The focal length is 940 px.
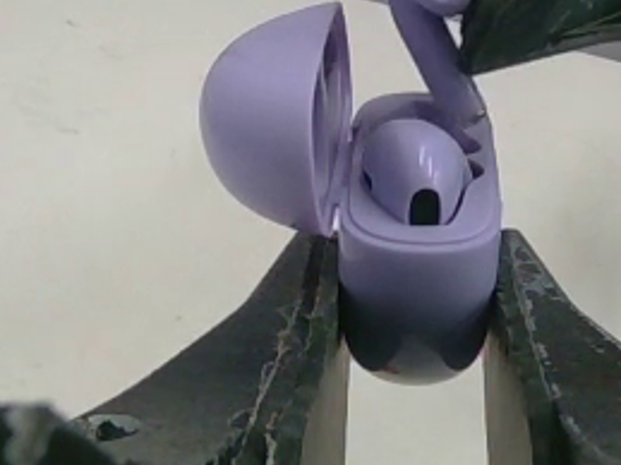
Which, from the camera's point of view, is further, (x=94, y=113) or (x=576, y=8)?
(x=94, y=113)

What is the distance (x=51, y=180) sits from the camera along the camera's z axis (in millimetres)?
556

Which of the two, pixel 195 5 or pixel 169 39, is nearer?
pixel 169 39

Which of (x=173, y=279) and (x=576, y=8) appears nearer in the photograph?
(x=576, y=8)

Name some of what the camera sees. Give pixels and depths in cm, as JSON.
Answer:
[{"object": "pale lavender charging case", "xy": [415, 272], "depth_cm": 11.1}]

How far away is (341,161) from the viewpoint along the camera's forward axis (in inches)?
4.75

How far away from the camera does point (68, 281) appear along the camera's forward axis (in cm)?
49.1

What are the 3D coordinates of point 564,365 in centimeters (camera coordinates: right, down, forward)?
(2.4, 1.3, 9.0)

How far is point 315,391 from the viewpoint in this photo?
0.09 meters

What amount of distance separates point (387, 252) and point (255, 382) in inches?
1.12

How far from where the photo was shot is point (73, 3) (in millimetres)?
740

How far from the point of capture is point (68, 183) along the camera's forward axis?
555 mm

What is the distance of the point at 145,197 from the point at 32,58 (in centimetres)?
18.3

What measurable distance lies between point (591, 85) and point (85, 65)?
0.37m

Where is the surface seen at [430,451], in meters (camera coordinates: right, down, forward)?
(0.053, 0.095, 0.416)

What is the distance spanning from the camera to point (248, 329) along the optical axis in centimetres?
10.3

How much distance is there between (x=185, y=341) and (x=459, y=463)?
0.14 metres

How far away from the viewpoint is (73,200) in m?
0.54
